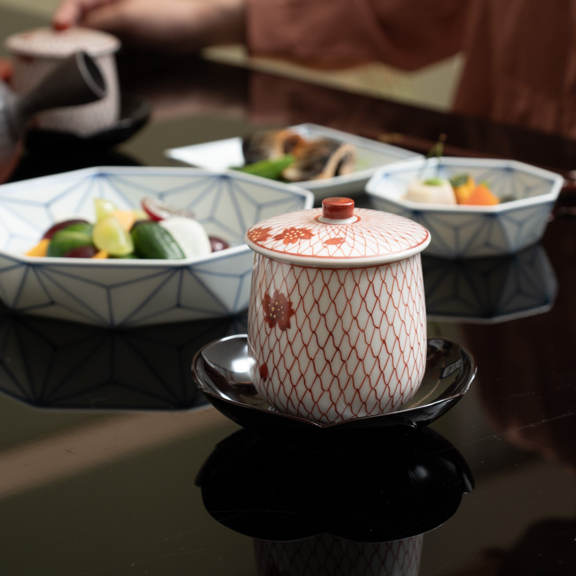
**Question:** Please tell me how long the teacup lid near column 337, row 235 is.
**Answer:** 7.5 cm

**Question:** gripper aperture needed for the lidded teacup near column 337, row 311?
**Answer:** 9.1 cm

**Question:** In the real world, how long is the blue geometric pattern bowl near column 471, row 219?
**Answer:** 11.9 cm

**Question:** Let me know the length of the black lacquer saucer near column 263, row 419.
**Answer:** 11.8 cm

